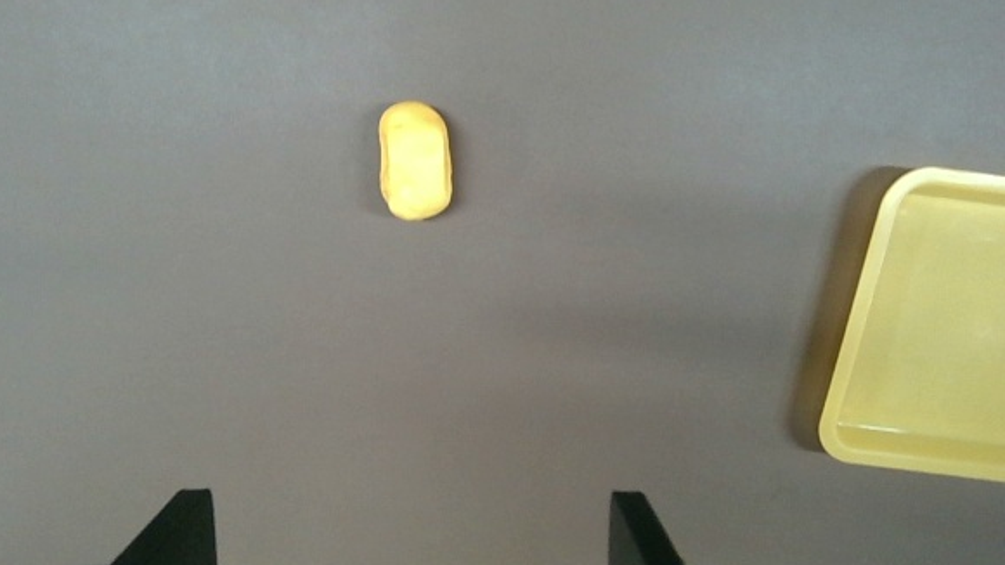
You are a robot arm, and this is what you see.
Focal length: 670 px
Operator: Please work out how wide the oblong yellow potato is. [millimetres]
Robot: About 51 mm
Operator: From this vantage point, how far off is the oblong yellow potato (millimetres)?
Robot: About 500 mm
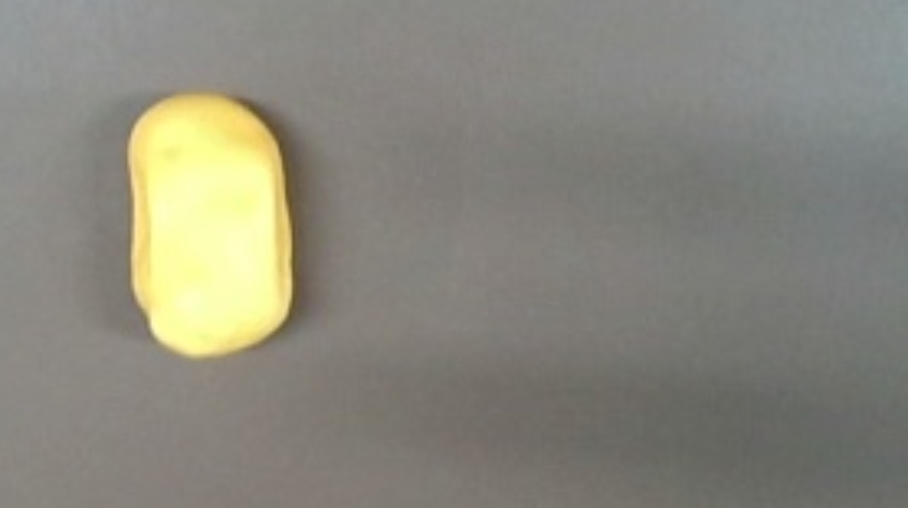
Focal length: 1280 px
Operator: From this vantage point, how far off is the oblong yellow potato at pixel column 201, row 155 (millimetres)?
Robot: About 411 mm
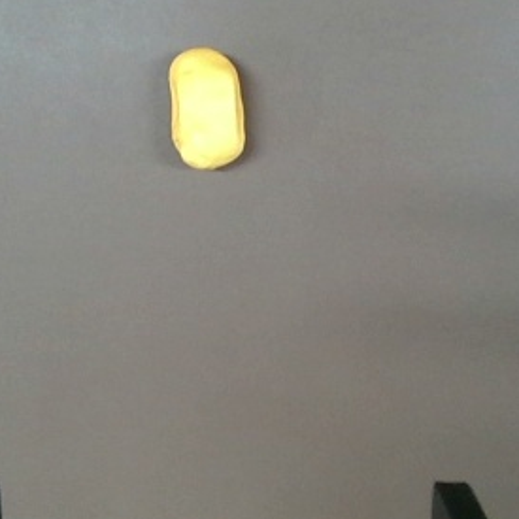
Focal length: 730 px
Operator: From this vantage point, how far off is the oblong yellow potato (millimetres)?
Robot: About 540 mm
